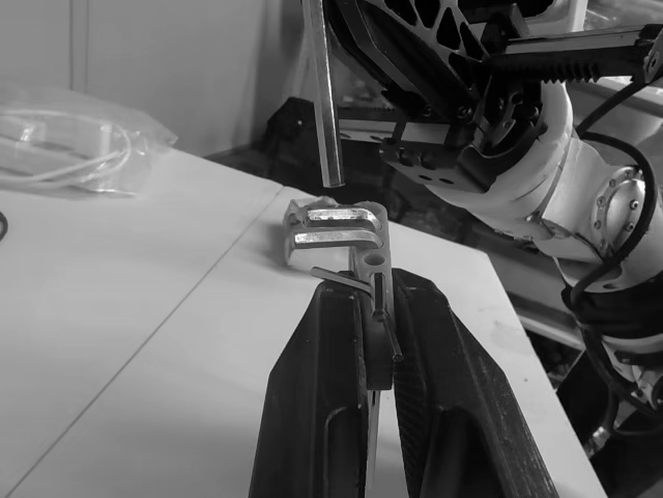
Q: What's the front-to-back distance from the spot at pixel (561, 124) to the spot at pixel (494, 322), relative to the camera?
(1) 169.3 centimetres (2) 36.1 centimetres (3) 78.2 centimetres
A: 2
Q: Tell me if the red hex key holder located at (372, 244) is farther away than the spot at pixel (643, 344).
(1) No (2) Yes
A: 1
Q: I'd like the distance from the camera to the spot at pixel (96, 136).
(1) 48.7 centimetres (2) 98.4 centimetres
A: 1
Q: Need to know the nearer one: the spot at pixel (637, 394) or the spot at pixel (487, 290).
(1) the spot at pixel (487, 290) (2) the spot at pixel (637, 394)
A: 2
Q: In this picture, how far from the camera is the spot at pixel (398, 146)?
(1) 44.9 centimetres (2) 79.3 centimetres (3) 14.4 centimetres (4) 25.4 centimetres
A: 3
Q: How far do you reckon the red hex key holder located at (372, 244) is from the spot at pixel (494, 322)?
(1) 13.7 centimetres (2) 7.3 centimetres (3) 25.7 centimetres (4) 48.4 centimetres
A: 4
